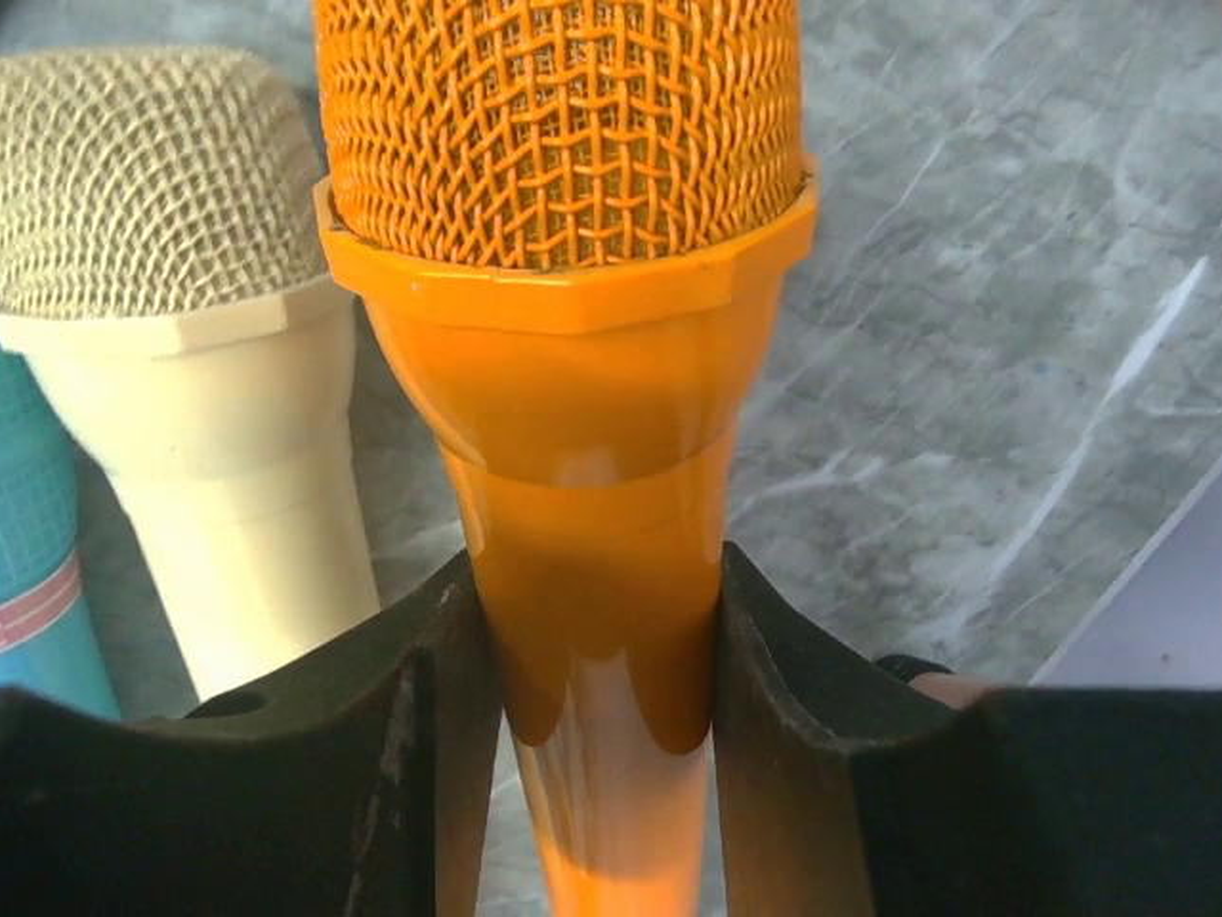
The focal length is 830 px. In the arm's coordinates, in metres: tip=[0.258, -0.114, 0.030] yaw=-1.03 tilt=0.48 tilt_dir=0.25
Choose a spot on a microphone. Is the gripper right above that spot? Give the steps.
Microphone: at (170, 310)
Spot straight below the gripper: (607, 558)
Gap right in the picture: about -0.055 m
Gap up in the picture: about 0.052 m
Picture right, in the arm's axes = (cos(yaw), sin(yaw)) = (cos(-1.03), sin(-1.03)) = (0.515, -0.857)
Picture up, in the arm's axes = (-sin(yaw), cos(yaw)) = (0.857, 0.515)
Move = gap right * picture right + gap up * picture up = -0.055 * (0.515, -0.857) + 0.052 * (0.857, 0.515) = (0.016, 0.074) m
Target = tip + move = (0.258, -0.114) + (0.016, 0.074) = (0.274, -0.040) m
Length of the move = sqrt(0.016^2 + 0.074^2) = 0.076 m
Lined up (within 0.02 m)? 0.076 >= 0.02, so no
